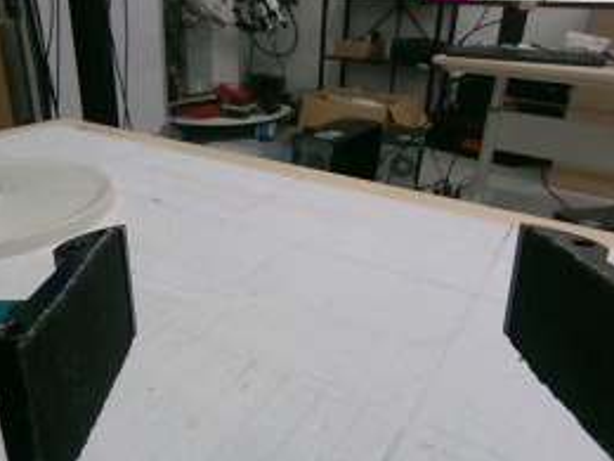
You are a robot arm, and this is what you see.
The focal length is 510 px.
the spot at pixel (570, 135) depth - 182 centimetres
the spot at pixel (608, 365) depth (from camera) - 8 centimetres
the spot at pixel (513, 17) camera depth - 178 centimetres
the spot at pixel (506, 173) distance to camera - 266 centimetres
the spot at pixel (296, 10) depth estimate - 343 centimetres
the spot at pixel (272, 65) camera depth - 361 centimetres
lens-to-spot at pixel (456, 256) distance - 37 centimetres
